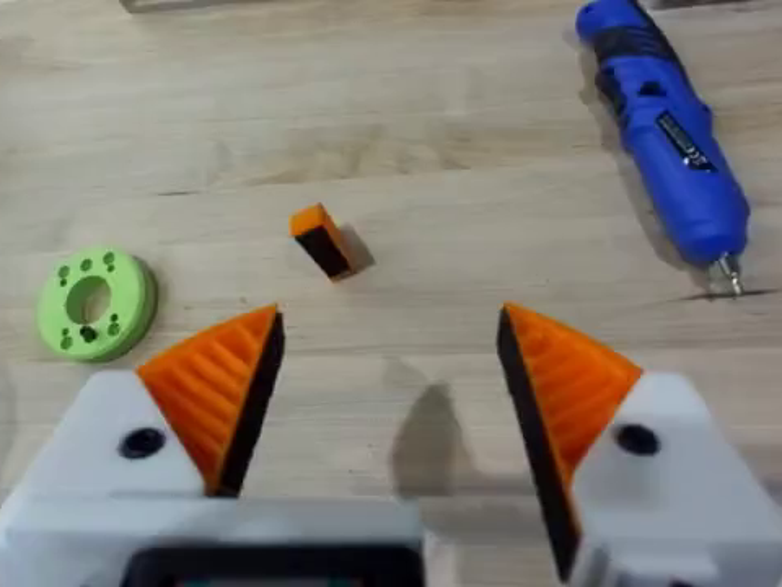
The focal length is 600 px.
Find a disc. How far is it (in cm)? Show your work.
Pixel: (95, 300)
Edges: (76, 361), (118, 249)
Apparent size = √((118 - 76)² + (361 - 249)²) = 120 px
Physical size ≈ 8.7 cm
Distance = focal length × physical size / apparent size = 600 × 8.7 / 120 = 43.5 cm
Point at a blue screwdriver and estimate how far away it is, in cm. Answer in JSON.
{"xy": [660, 134], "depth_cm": 37.2}
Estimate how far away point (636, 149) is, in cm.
38.7
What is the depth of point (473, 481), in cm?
36.9
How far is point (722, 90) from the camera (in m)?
0.41
